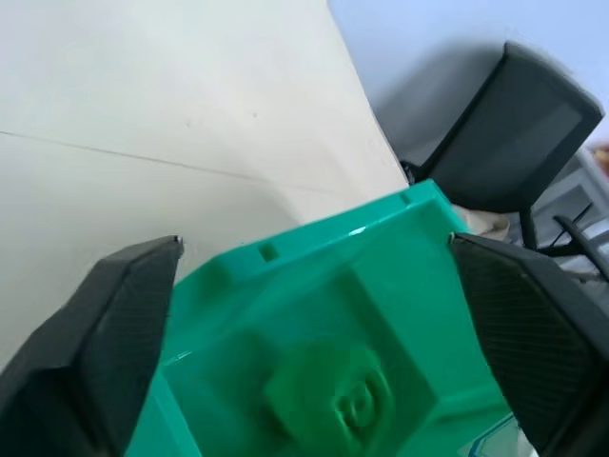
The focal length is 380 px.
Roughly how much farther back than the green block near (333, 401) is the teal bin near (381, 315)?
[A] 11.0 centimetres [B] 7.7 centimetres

B

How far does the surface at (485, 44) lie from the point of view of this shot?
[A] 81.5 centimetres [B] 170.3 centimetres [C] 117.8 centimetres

A

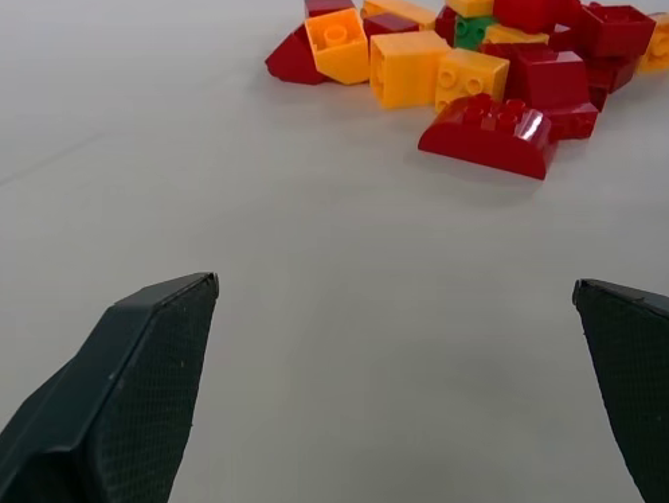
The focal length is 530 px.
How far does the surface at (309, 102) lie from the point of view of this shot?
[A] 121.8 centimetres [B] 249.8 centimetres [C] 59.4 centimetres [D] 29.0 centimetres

D

